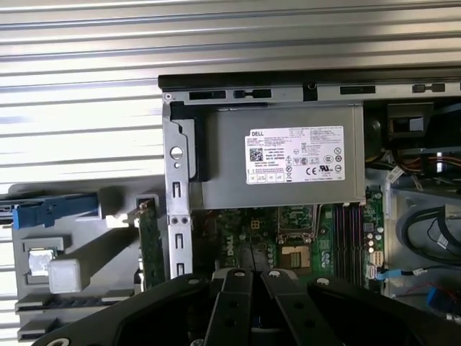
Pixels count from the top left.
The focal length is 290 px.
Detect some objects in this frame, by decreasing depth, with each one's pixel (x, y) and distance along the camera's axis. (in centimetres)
1. black cable: [420, 215]; 37.9 cm
2. green circuit board: [373, 215]; 37.2 cm
3. green circuit board: [298, 239]; 37.0 cm
4. green motherboard: [346, 242]; 36.8 cm
5. black cable: [377, 165]; 36.5 cm
6. blue plastic part: [394, 273]; 35.8 cm
7. black cable: [441, 221]; 35.8 cm
8. blue plastic part: [433, 291]; 35.5 cm
9. green circuit board: [151, 249]; 31.9 cm
10. blue plastic part: [45, 211]; 24.3 cm

